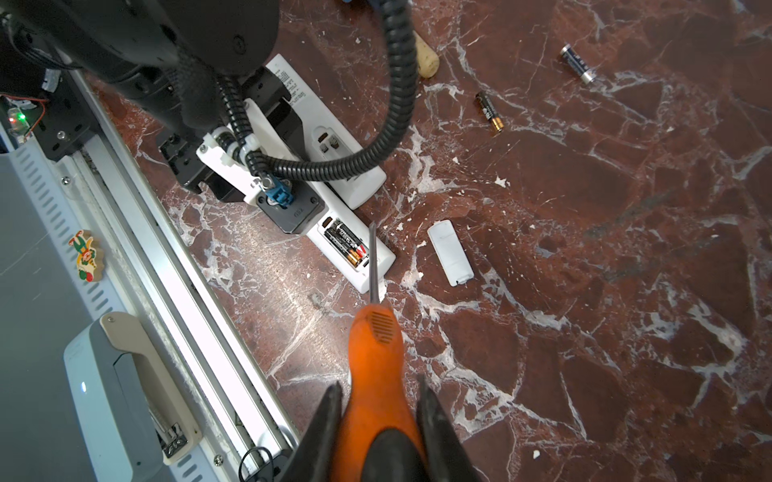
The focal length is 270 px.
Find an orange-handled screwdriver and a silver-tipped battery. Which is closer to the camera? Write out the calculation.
Orange-handled screwdriver: pixel (379, 412), depth ≈ 7.4 cm
Silver-tipped battery: pixel (569, 56), depth ≈ 27.5 cm
Comparison: 7.4 < 27.5
Closer to the camera: orange-handled screwdriver
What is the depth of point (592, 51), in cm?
28.1
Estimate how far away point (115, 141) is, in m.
0.33
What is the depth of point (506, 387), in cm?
26.0
